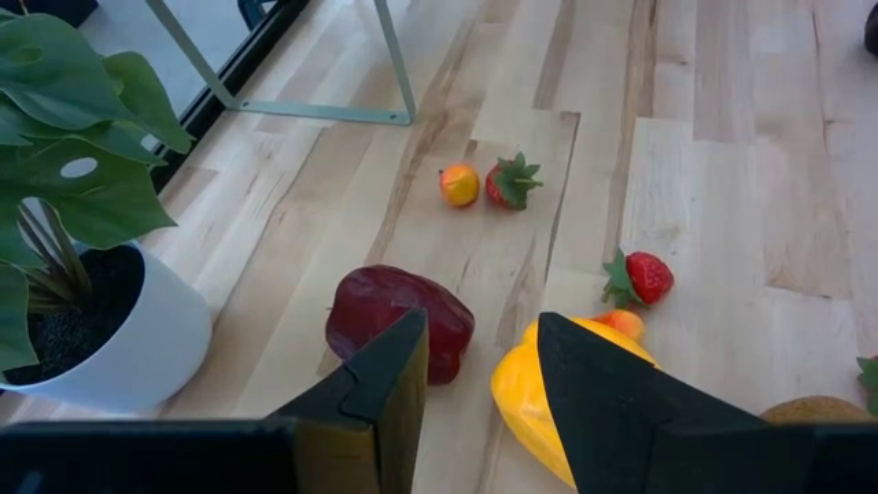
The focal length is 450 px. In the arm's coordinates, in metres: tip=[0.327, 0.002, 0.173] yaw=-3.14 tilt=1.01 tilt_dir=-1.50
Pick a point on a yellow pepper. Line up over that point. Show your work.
Yellow pepper: pixel (516, 379)
Where the gripper would land: (498, 470)
Error right in the picture ≈ 0.012 m
Error up in the picture ≈ 0.027 m
Picture right, in the arm's axes = (cos(yaw), sin(yaw)) = (cos(-3.14), sin(-3.14)) = (-1.000, -0.002)
Picture up, in the arm's axes = (-sin(yaw), cos(yaw)) = (0.002, -1.000)
Move = error right × picture right + error up × picture up = 0.012 × (-1.000, -0.002) + 0.027 × (0.002, -1.000) = (-0.012, -0.027) m
Target = tip + move = (0.327, 0.002) + (-0.012, -0.027) = (0.315, -0.025) m
Length of the move = √((-0.012)² + (-0.027)²) = 0.030 m
Lined up before the move (within 0.02 m)? 0.030 ≥ 0.02, so no
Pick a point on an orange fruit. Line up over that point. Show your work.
Orange fruit: pixel (458, 177)
Where the gripper would land: (498, 470)
Error right in the picture ≈ -0.014 m
Error up in the picture ≈ 0.189 m
Picture right, in the arm's axes = (cos(yaw), sin(yaw)) = (cos(-3.14), sin(-3.14)) = (-1.000, -0.002)
Picture up, in the arm's axes = (-sin(yaw), cos(yaw)) = (0.002, -1.000)
Move = error right × picture right + error up × picture up = -0.014 × (-1.000, -0.002) + 0.189 × (0.002, -1.000) = (0.014, -0.189) m
Target = tip + move = (0.327, 0.002) + (0.014, -0.189) = (0.341, -0.187) m
Length of the move = √(0.014² + (-0.189)²) = 0.190 m
Lined up before the move (within 0.02 m)? 0.190 ≥ 0.02, so no
